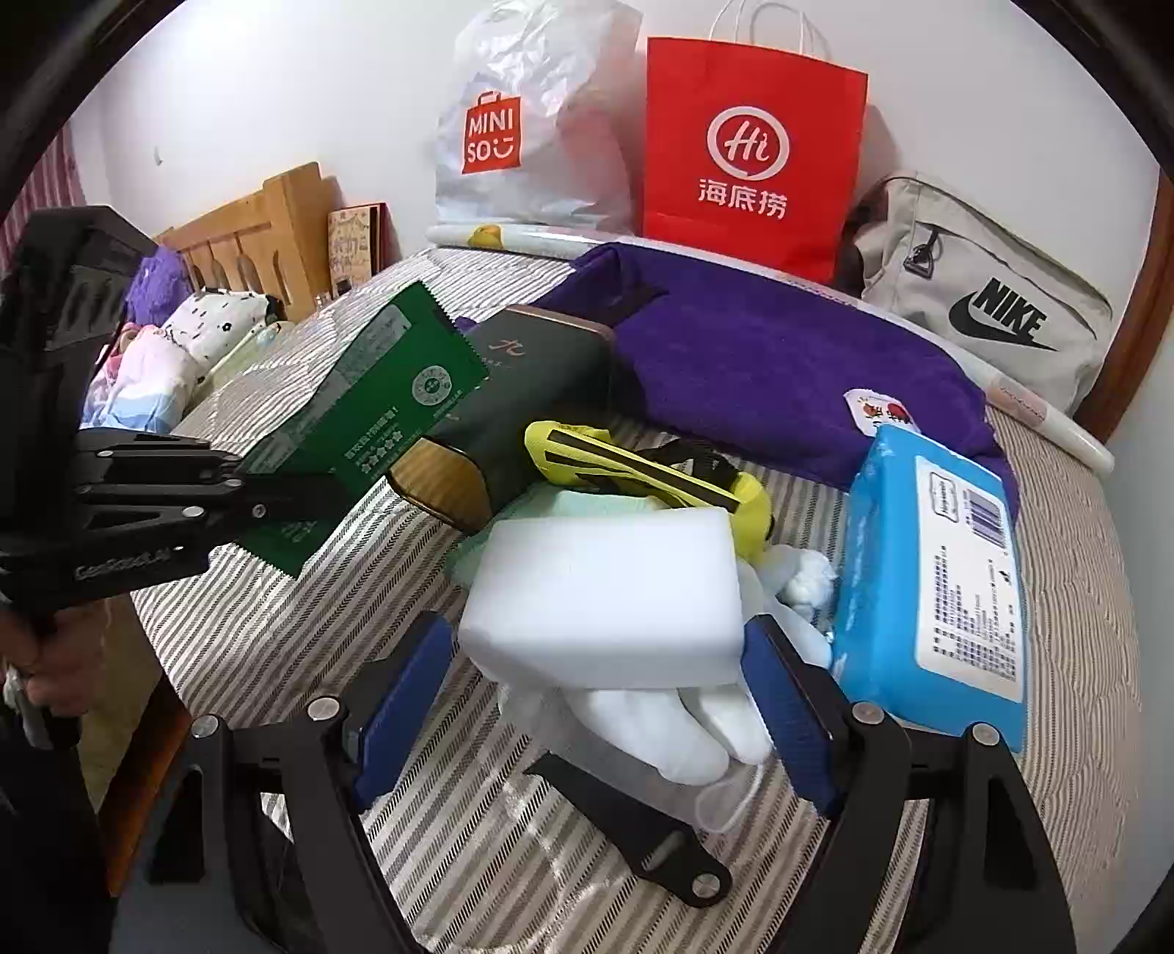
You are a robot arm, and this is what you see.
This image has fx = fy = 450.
Prompt: Does the white foam block at (629, 601) fit in 80 mm of space side to side?
Response: Yes.

Prompt: farther from camera: the purple cloth at (748, 362) or the white foam block at (629, 601)?
Response: The purple cloth.

Prompt: what is distance of the blue tissue pack at (931, 601) to the camera
Response: 132 mm.

